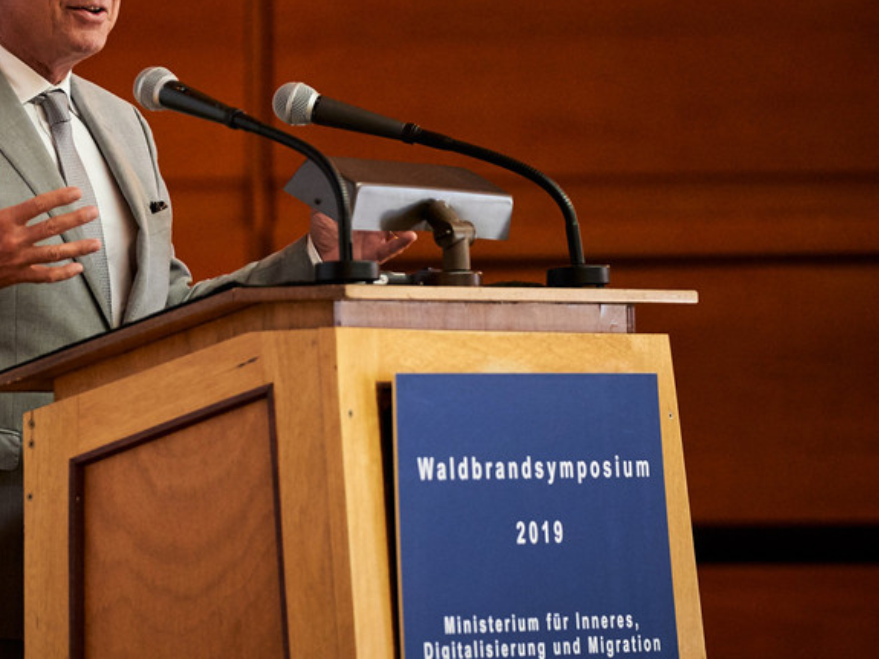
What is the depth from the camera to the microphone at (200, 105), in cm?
634.6
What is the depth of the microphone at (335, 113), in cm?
638.6
